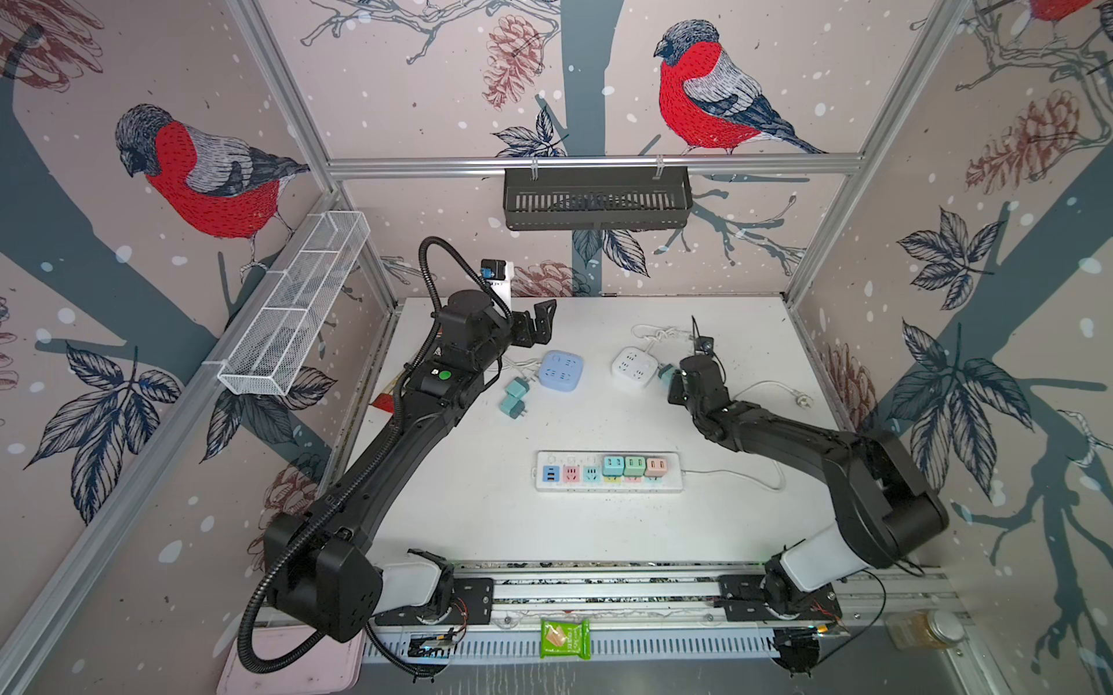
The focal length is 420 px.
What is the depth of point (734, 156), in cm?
95.4
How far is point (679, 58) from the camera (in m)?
0.819
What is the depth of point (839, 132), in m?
0.911
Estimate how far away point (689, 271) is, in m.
1.215
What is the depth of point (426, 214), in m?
1.066
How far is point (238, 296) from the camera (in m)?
0.733
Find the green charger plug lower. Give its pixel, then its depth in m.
(634, 465), 0.834 m
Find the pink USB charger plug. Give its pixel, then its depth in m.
(656, 467), 0.833 m
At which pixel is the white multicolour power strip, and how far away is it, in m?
(582, 471), 0.876 m
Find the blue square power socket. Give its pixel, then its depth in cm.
(562, 370), 104.2 cm
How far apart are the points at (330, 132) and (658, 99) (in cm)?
70.2
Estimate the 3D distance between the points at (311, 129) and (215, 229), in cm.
31.5
